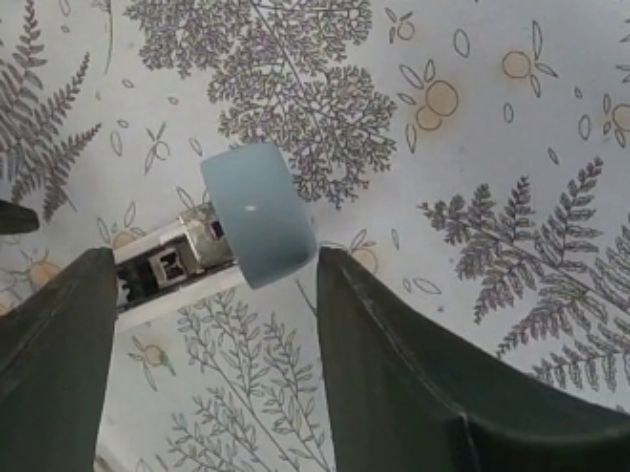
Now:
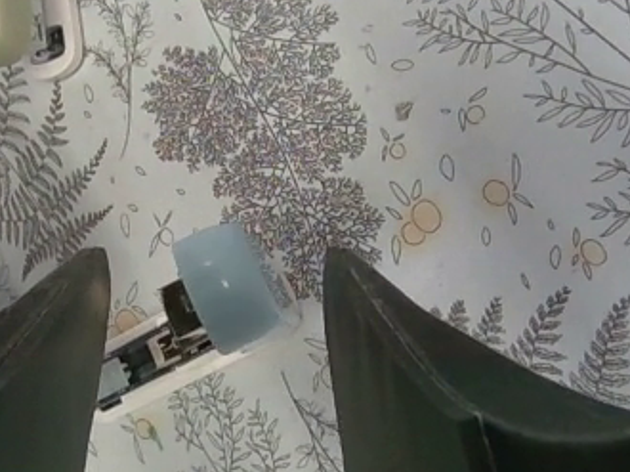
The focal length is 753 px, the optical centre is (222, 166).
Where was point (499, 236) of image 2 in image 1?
[522, 111]
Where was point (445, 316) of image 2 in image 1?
[468, 204]
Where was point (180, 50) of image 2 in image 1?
out of view
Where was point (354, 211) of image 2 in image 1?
[362, 101]
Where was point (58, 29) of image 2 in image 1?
out of view
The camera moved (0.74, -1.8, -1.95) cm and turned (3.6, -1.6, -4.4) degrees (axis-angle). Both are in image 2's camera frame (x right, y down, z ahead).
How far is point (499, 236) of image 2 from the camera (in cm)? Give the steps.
Match in image 1: (522, 111)
Lens distortion: small
Without the rotation = (522, 111) rotated by (-3.6, 1.6, 4.4) degrees = (548, 182)
Parallax in y = 182 - 236 = -54 px
Pixels from centre = 182 - 166 = 16 px
Depth = (focal length * move down - pixels from centre * move ahead) / parallax = (753 * (-1.8) - 16 * (-1.95)) / (-54) = (-1355.4 - (-31.2)) / (-54) = -1324.2 / (-54) = 24.5 cm
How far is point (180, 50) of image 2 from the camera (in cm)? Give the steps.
Match in image 1: out of view, so can't triangulate
Depth by eye ≈ 30.3 cm
